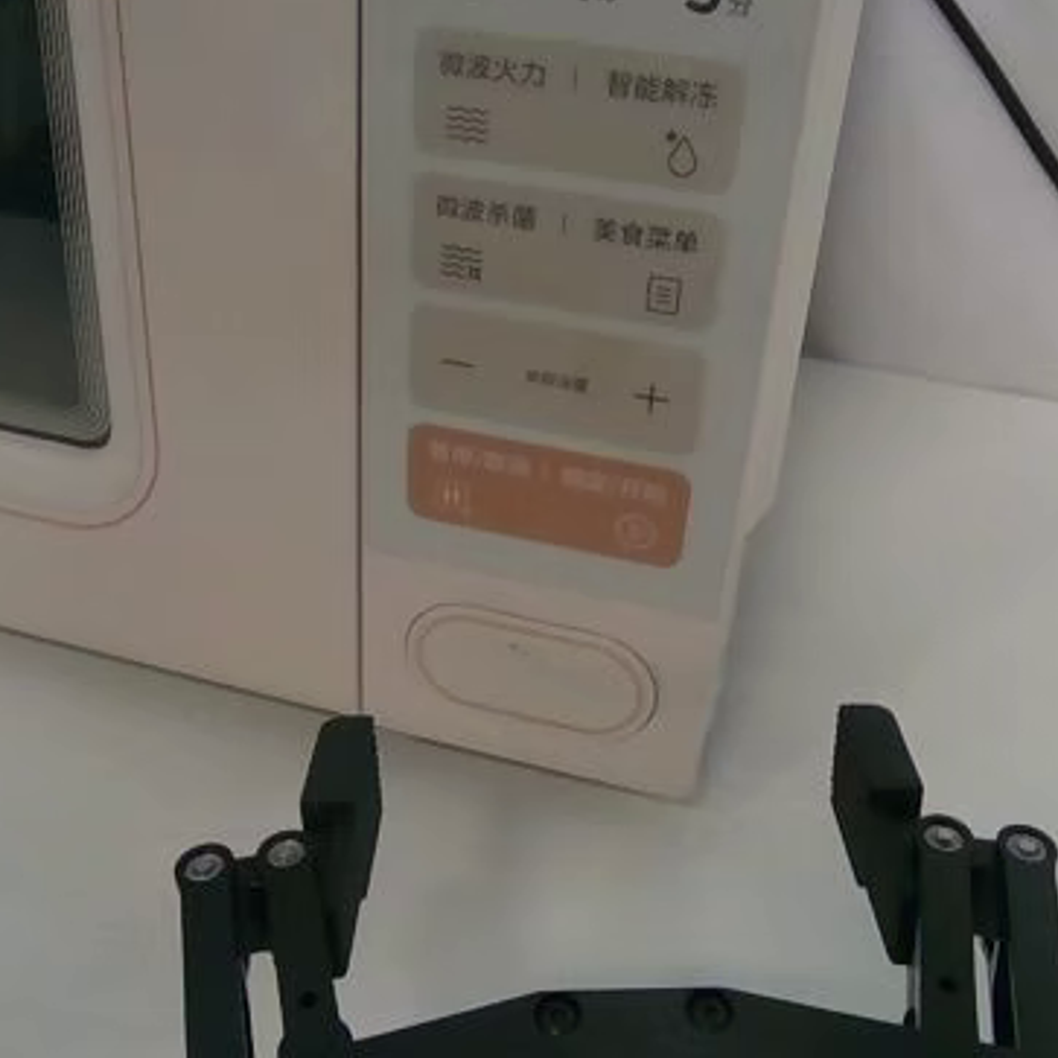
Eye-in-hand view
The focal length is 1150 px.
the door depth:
8.4 inches
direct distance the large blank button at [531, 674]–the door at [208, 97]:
5.4 inches
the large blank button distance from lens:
9.9 inches
